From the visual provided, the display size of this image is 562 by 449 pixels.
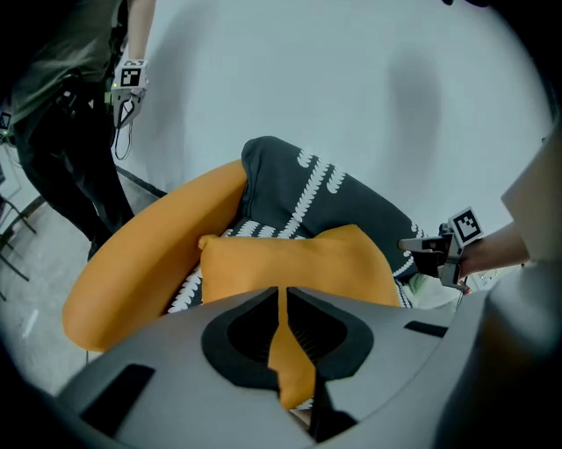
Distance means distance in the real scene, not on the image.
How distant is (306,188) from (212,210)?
1.011 ft

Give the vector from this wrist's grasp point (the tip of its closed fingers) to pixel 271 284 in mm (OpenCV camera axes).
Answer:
(-26, 56, 117)

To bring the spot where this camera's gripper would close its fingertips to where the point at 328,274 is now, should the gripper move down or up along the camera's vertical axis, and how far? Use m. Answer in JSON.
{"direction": "down", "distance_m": 0.057}

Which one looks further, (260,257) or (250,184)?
(250,184)

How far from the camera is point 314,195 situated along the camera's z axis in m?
0.451

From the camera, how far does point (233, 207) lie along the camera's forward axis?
0.409 meters

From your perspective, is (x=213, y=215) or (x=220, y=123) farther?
(x=220, y=123)

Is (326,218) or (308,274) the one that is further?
(326,218)

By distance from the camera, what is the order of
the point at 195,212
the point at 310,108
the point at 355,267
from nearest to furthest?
the point at 195,212 → the point at 355,267 → the point at 310,108

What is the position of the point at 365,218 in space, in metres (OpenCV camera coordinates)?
(0.327, -0.021, 0.465)

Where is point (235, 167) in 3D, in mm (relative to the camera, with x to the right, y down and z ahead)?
(-147, -182, 395)

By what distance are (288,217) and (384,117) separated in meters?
0.506

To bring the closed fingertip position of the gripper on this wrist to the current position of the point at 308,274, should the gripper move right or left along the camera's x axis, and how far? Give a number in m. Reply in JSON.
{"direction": "right", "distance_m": 0.048}

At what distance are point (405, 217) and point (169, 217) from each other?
79.5 centimetres

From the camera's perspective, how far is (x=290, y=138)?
1.399 ft

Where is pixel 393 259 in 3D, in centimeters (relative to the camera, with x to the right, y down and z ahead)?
(52.8, 16.5, 50.4)

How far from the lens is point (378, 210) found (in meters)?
0.453

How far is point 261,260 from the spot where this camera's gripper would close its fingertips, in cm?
15.4

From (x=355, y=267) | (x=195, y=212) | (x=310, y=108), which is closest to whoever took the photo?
(x=195, y=212)

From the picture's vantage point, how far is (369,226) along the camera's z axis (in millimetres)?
473

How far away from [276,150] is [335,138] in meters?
0.214

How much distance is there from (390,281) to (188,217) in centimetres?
50.6

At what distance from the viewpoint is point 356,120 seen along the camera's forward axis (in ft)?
1.133

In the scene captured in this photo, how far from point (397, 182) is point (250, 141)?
601 millimetres

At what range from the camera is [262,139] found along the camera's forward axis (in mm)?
417

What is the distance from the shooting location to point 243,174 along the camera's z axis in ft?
1.323

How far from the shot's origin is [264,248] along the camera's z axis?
0.276 m
